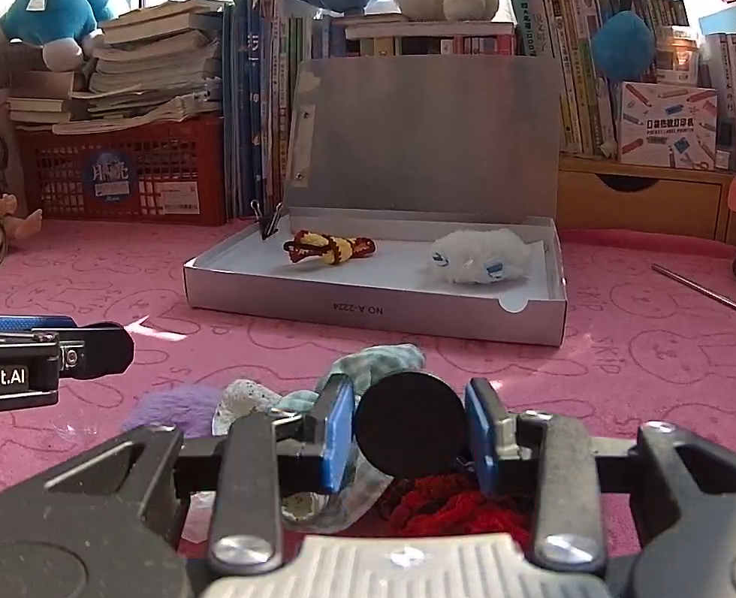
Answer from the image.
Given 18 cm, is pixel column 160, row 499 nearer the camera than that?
Yes
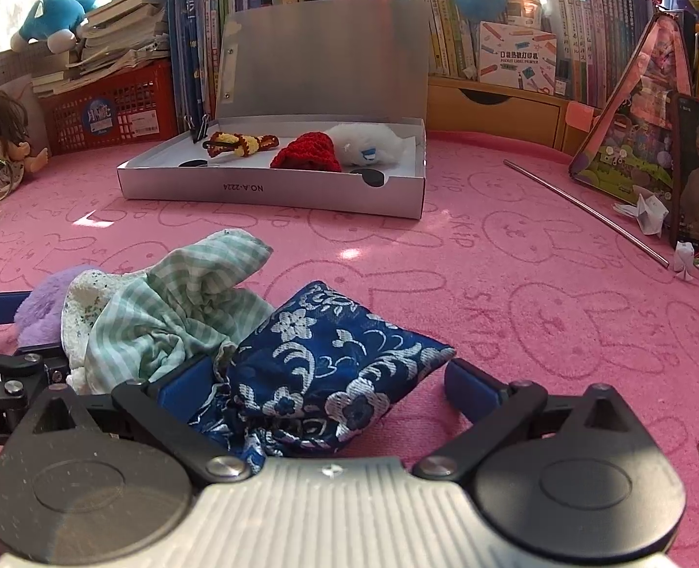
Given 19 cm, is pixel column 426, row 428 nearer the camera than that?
Yes
